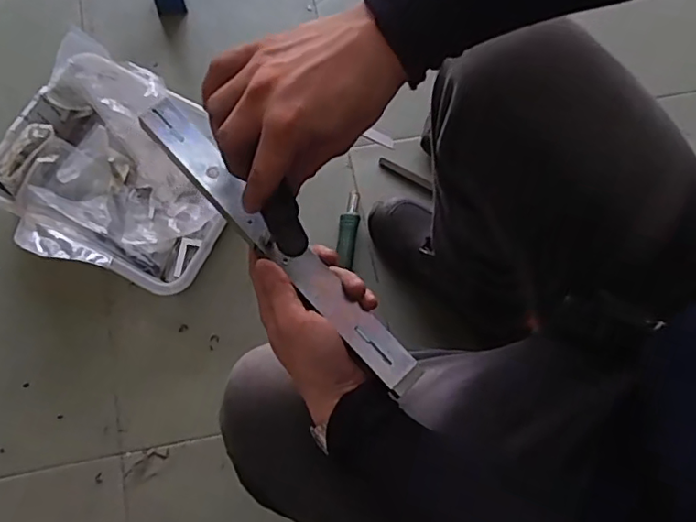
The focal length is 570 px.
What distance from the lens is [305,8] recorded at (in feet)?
3.317

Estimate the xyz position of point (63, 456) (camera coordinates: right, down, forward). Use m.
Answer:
(-0.394, 0.271, 0.769)

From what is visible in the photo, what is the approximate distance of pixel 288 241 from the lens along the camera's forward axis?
410mm

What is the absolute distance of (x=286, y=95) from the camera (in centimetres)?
34.2

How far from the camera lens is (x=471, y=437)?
45.1 cm

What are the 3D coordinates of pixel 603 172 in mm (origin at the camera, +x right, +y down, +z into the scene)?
(199, -69, 457)

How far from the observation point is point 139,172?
34.24 inches

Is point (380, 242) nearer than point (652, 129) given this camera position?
No

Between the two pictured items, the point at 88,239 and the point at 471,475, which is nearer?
the point at 471,475

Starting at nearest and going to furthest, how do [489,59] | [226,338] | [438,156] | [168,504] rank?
[489,59], [438,156], [168,504], [226,338]

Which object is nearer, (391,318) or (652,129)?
(652,129)

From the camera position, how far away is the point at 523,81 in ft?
1.443

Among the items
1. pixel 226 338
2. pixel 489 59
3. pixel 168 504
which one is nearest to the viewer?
pixel 489 59

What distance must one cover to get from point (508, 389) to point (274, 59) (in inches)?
12.21

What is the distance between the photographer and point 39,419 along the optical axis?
779mm

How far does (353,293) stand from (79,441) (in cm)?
55.2

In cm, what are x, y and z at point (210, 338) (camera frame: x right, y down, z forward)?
(-20.4, 11.4, 83.0)

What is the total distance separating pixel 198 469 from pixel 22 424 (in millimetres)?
257

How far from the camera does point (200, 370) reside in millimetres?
816

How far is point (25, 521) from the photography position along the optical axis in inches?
29.15

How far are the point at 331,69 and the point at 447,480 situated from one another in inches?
12.08

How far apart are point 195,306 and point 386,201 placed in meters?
0.324

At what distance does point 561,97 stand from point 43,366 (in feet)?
2.469
